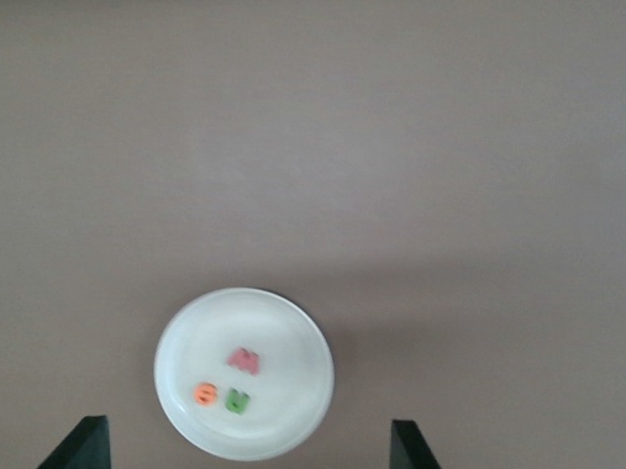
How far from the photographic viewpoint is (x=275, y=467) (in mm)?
552

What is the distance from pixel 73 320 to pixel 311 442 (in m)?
0.316

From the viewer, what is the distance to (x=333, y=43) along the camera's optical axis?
53.4cm

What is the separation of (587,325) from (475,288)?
13.3 cm

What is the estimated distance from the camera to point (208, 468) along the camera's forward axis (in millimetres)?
552

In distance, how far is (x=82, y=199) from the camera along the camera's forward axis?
0.537 metres

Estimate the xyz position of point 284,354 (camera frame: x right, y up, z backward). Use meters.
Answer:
(-0.033, -0.138, -0.541)

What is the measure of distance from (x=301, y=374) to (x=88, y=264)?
278 millimetres

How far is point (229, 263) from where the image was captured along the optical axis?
54.2cm

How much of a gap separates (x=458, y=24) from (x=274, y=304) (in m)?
0.366

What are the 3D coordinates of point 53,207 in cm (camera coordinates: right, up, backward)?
(-30.0, 3.1, -53.7)

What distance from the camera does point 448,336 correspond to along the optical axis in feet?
1.800

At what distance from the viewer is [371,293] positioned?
1.790ft

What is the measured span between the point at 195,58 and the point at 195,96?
0.042 metres

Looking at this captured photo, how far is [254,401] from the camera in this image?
1.779 ft

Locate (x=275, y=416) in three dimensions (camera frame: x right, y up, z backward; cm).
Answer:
(-4.3, -21.0, -54.1)

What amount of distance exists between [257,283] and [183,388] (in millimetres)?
150

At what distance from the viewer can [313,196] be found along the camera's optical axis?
1.773 ft
